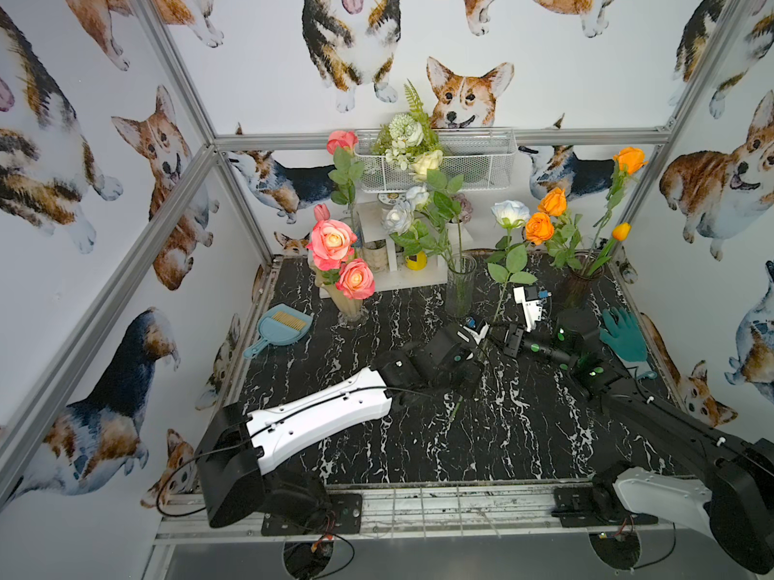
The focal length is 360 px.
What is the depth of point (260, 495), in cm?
43.4
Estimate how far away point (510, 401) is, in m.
0.913
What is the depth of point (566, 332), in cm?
61.8
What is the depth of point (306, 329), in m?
1.050
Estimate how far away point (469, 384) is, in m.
0.663
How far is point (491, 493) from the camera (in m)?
0.788
